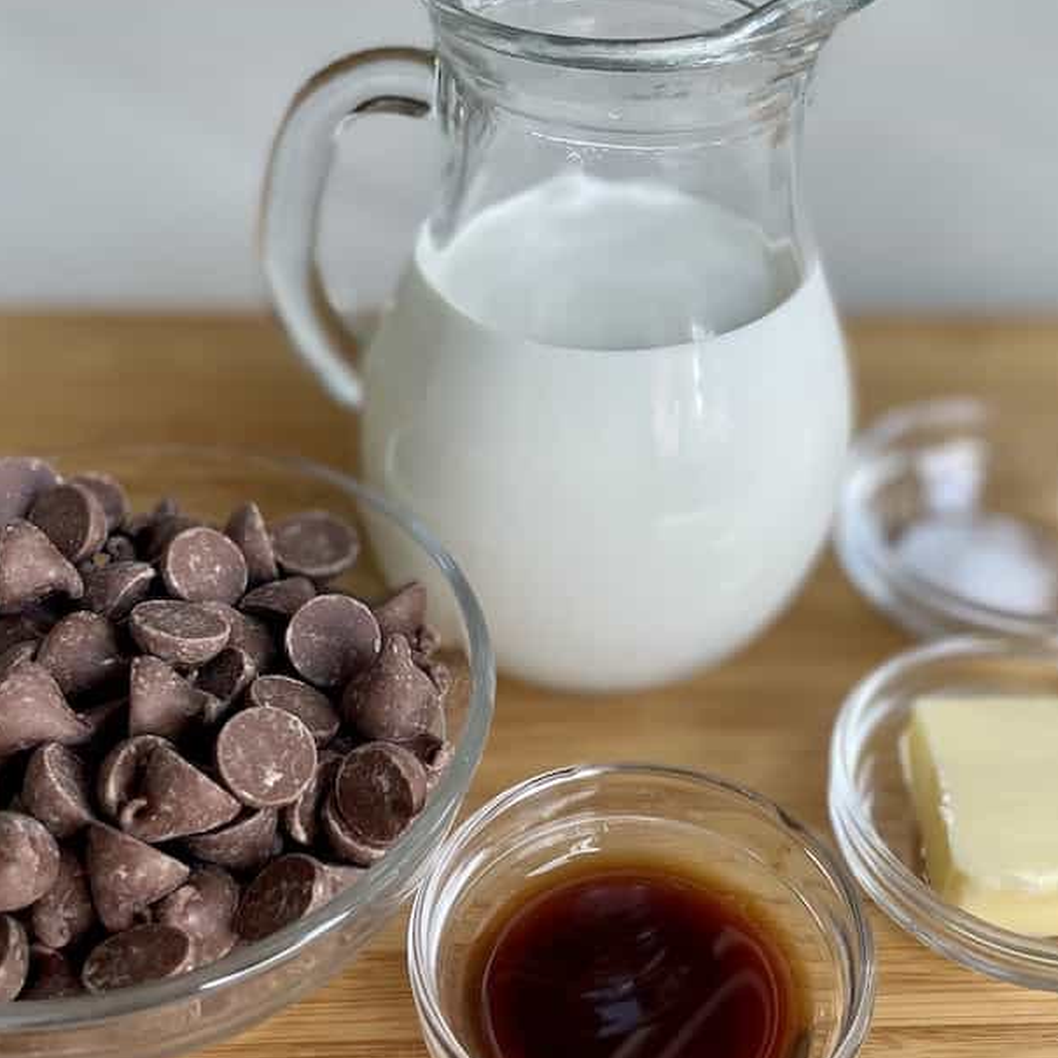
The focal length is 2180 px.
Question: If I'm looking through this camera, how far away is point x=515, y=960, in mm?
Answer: 298

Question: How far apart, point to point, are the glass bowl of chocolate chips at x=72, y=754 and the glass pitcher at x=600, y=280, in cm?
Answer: 9.7

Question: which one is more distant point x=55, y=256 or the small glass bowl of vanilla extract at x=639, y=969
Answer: point x=55, y=256

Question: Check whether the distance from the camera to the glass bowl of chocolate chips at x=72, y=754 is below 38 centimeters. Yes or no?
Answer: Yes

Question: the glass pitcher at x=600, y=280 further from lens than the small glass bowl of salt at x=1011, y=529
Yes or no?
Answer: No

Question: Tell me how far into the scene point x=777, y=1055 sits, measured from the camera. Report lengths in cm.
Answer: 28.8

